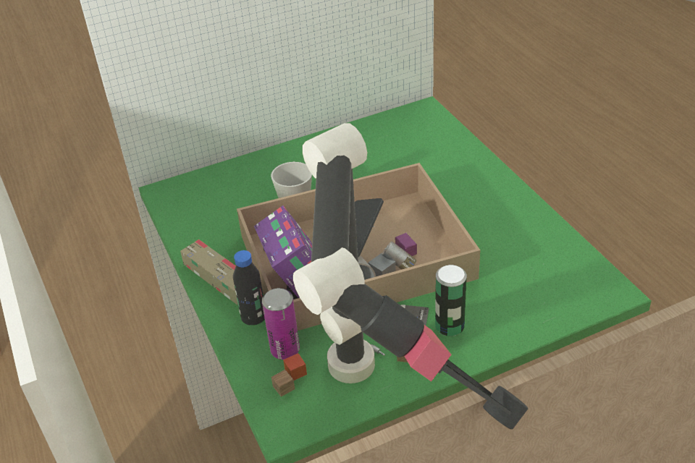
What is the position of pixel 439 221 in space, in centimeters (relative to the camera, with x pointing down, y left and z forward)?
(-2.2, -19.1, 179.5)

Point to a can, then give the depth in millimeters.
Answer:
(450, 300), 1504 millimeters

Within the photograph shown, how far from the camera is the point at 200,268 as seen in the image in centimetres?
170.4

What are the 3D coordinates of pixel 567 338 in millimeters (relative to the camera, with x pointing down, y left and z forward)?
(193, -395, 1560)

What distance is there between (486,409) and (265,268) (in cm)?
70.5

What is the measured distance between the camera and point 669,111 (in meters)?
3.687

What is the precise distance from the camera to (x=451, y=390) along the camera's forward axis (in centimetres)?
149.4

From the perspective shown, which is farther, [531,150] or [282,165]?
[531,150]

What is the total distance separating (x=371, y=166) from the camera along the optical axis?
1974mm

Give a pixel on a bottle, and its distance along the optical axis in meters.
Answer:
[248, 289], 1.557 meters

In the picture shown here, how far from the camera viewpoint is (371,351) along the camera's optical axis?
150.7cm

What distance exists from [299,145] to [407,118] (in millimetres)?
276

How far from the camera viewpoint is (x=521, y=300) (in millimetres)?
1626

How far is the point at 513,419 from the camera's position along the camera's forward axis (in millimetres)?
1128

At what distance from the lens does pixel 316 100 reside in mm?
2059

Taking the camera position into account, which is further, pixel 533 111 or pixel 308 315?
pixel 533 111

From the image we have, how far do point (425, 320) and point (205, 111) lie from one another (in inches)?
28.40

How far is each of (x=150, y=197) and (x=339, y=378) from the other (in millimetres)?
692

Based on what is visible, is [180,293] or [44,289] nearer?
[44,289]
